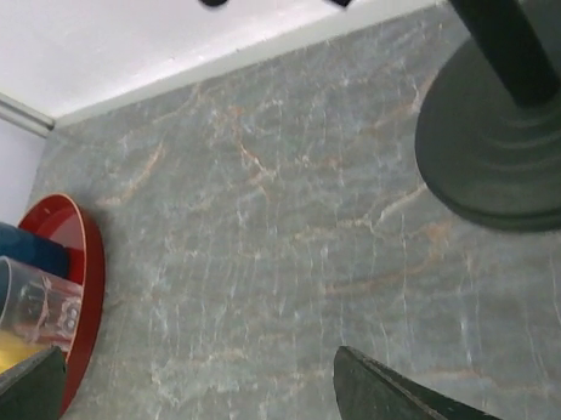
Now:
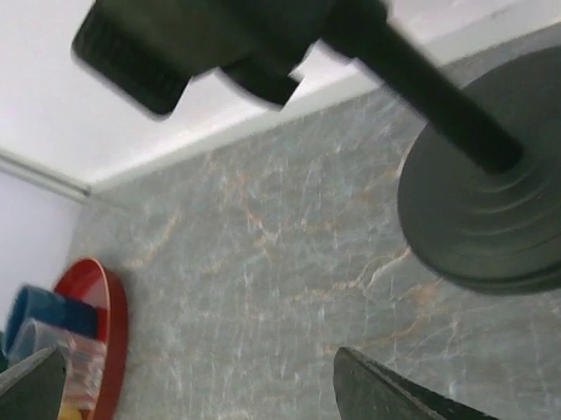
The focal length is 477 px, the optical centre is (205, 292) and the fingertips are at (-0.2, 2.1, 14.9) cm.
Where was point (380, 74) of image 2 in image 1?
out of view
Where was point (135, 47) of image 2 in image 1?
out of view
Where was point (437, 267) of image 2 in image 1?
[456, 203]
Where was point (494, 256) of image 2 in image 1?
[519, 192]
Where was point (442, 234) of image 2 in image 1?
[464, 169]
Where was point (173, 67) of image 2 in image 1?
out of view
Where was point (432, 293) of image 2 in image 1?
[446, 231]
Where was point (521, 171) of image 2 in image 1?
[557, 105]
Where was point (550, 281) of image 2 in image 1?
out of view
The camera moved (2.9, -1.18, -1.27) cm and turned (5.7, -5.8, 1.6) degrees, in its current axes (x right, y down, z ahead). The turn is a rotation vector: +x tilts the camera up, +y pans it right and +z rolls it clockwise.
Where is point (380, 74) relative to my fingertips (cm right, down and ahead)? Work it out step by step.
Match in image 1: out of view, so can't triangulate
Depth by eye ≈ 15.9 cm
Right of the camera = (x - centre x) * depth / focal length = (380 - 205) * 15.9 / 477 = 5.8 cm
Down from the camera = (y - centre y) * depth / focal length = (74 - 292) * 15.9 / 477 = -7.3 cm
Offset = (right, down, depth) - fingertips = (5.8, -7.3, 15.9) - (-0.2, 2.1, 14.9) = (6.0, -9.4, 1.0) cm
Is that point where the fingertips would close? no
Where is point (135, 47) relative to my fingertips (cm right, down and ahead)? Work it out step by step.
Match in image 1: out of view, so can't triangulate
Depth by eye ≈ 13.7 cm
Right of the camera = (x - centre x) * depth / focal length = (135 - 205) * 13.7 / 477 = -2.0 cm
Down from the camera = (y - centre y) * depth / focal length = (47 - 292) * 13.7 / 477 = -7.0 cm
Offset = (right, down, depth) - fingertips = (-2.0, -7.0, 13.7) - (-0.2, 2.1, 14.9) = (-1.8, -9.1, -1.2) cm
Is that point where the fingertips would close? no
